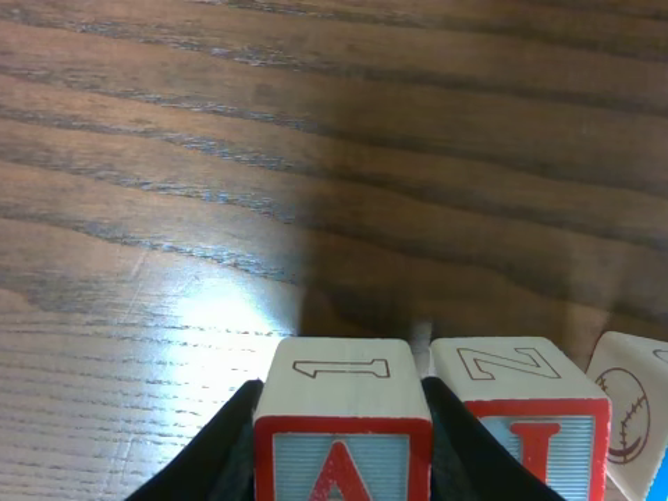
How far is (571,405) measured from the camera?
0.084 meters

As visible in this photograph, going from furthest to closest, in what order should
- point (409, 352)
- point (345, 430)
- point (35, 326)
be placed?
point (35, 326), point (409, 352), point (345, 430)

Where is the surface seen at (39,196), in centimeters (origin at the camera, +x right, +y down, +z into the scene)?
(-7.3, -1.3, 11.2)

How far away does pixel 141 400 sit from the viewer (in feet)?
0.398

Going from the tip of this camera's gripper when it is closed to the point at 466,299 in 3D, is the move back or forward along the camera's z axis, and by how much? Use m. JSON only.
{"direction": "forward", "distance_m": 0.018}

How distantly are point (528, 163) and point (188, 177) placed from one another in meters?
0.082

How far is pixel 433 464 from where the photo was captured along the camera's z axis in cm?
7.3

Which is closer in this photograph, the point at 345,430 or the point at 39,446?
the point at 345,430

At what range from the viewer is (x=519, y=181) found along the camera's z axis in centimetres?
10.8

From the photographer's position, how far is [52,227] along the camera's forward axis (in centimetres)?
11.3

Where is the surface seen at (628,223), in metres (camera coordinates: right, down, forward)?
(0.071, -0.007, 0.108)

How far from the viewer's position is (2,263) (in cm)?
11.6

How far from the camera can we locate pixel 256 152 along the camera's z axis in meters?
0.108

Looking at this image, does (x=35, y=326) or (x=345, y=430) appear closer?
(x=345, y=430)

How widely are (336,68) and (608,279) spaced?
8.4cm

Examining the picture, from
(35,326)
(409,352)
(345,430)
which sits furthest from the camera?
(35,326)

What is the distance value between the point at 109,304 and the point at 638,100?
0.453ft

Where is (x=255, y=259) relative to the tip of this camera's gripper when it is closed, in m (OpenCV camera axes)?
(-0.020, -0.032, 0.018)

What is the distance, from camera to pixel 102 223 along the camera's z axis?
11.3cm

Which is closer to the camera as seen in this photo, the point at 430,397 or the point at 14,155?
the point at 430,397

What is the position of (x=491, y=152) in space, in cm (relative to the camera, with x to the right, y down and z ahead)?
(3.7, -2.3, 10.6)

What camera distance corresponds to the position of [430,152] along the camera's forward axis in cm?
10.7

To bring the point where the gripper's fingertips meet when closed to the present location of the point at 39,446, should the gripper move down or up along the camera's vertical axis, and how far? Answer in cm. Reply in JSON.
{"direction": "down", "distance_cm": 2.0}

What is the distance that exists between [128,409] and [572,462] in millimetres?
108

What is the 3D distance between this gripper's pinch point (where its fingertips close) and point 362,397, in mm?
20

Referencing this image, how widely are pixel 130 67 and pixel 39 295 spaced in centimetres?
6.3
